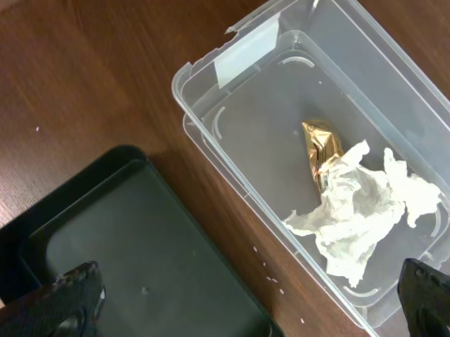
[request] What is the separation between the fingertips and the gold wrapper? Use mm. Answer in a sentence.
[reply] From the fingertips, the distance to the gold wrapper comes to 255 millimeters.
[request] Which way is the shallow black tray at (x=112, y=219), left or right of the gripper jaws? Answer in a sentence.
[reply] From the hand's current position, the shallow black tray is to the left.
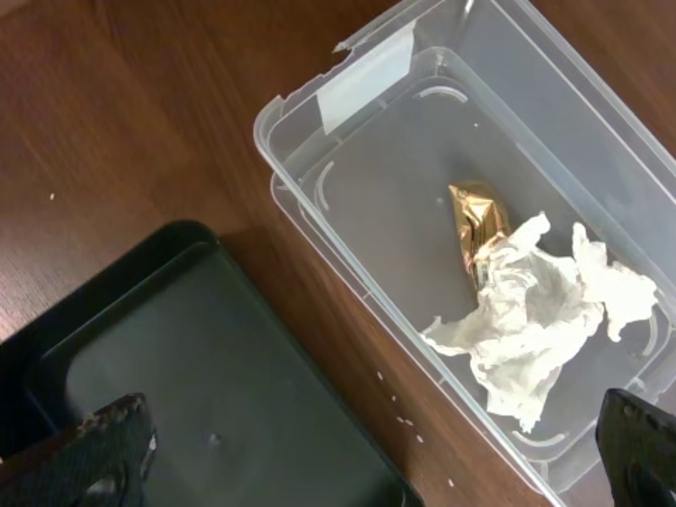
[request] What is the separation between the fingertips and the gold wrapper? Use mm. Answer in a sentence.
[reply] From the fingertips, the distance to the gold wrapper comes to 259 millimeters.
